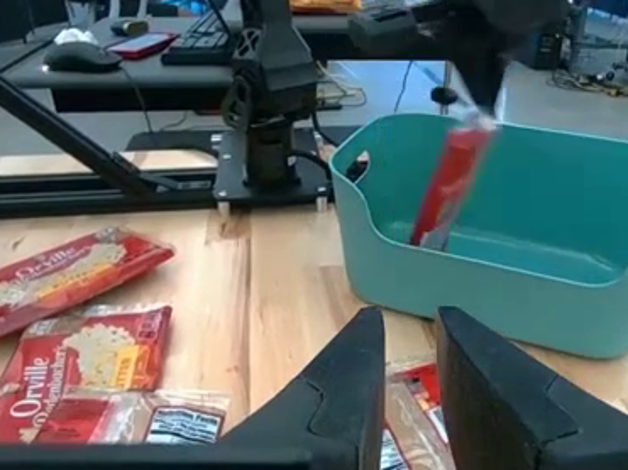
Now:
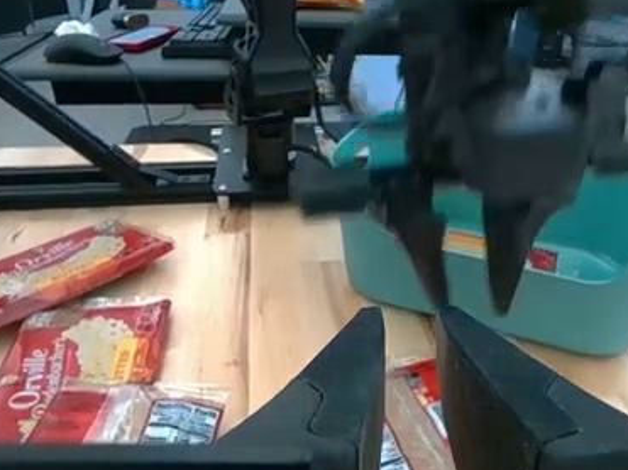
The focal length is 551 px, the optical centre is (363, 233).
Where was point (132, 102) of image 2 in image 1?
[132, 109]
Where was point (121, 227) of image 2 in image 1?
[121, 234]
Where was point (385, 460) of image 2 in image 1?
[386, 465]
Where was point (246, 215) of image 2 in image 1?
[246, 221]
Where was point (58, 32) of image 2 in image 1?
[58, 40]
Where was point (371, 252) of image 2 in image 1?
[371, 256]
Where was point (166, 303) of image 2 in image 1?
[167, 310]
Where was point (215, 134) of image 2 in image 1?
[215, 140]
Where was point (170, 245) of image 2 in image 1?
[170, 252]
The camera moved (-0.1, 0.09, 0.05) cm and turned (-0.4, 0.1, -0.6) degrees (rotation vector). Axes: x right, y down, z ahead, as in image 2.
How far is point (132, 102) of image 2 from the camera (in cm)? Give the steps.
In image 1: (132, 109)
Lens distortion: small
Without the rotation = (132, 109) rotated by (0.4, -0.1, 0.6) degrees = (132, 102)
Disparity in x = 132 - 132 = 0 px, too small to triangulate
Depth by eye: about 84.5 cm
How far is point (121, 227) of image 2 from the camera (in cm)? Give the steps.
In image 1: (121, 234)
Lens distortion: small
Without the rotation = (121, 234) rotated by (0.4, -0.1, 0.6) degrees = (120, 228)
Disparity in x = 120 - 121 = -1 px, too small to triangulate
Depth by eye: about 51.8 cm
